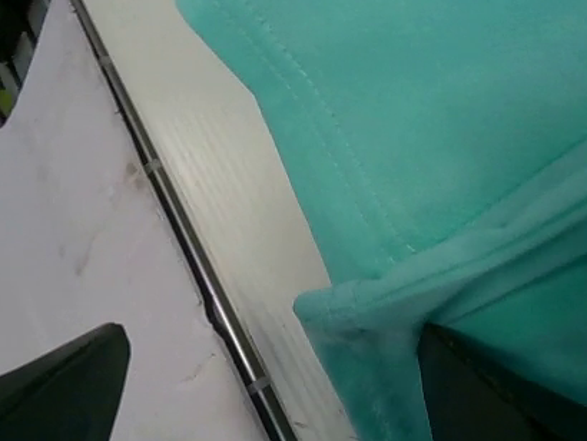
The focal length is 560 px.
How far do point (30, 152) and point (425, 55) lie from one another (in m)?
0.230

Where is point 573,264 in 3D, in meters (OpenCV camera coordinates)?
(0.058, 0.009, 0.115)

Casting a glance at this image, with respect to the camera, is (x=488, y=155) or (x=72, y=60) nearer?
(x=488, y=155)

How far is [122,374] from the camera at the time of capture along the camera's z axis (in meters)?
0.144

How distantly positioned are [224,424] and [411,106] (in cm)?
14.0

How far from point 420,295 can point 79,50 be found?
0.187 m

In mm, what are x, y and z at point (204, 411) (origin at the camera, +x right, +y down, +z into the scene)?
(-36, 76, 218)

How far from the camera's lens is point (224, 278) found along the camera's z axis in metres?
0.203

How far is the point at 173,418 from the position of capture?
235 millimetres

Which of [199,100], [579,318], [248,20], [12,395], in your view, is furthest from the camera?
[199,100]

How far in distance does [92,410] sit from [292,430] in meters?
0.086

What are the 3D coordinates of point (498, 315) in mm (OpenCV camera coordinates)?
(47, 22, 126)

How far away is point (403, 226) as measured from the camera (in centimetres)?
14.3

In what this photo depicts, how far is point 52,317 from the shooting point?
0.311 metres

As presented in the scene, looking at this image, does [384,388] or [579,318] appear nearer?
[579,318]

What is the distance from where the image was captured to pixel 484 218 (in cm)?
12.5

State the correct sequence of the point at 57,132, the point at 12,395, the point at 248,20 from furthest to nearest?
the point at 57,132, the point at 248,20, the point at 12,395

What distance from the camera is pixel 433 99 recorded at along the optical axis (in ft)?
0.436

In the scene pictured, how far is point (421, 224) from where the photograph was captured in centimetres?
13.9

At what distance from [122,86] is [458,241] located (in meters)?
0.159

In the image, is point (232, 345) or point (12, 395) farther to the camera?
point (232, 345)

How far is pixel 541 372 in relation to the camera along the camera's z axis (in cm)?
12.2

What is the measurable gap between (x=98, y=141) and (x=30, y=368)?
153mm
